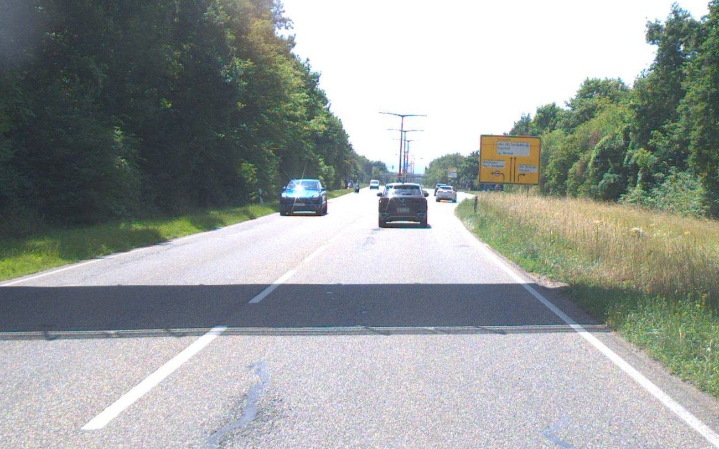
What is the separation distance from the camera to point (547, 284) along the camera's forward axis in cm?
1427

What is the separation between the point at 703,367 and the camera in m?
7.04

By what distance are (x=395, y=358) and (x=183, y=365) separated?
5.92 ft

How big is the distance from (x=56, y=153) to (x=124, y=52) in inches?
224

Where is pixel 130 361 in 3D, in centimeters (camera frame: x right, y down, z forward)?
(-190, 109, 768)

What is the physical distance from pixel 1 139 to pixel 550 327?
20897 millimetres

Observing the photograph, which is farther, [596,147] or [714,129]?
[596,147]

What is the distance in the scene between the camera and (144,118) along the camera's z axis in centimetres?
3438

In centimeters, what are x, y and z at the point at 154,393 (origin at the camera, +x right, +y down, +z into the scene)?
(-145, 114, 652)

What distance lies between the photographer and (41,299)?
11.7 metres

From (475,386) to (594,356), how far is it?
65.0 inches

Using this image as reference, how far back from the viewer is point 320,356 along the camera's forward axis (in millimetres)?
7986

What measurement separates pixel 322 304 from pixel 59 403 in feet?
17.1

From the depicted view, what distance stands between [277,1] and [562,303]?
1872 inches

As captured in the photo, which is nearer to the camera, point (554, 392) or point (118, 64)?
point (554, 392)

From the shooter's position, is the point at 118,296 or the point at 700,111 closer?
the point at 118,296

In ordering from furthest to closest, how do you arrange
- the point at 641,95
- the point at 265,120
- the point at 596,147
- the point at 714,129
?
1. the point at 596,147
2. the point at 641,95
3. the point at 265,120
4. the point at 714,129

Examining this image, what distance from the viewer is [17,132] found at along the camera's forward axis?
2672 centimetres

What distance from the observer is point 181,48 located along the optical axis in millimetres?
38720

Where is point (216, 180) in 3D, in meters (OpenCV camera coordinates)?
(-7.97, -2.37, 50.75)

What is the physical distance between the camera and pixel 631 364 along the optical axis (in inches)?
298

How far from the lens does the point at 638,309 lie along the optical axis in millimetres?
9886

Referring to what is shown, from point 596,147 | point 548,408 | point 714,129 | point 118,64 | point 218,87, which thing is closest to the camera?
point 548,408
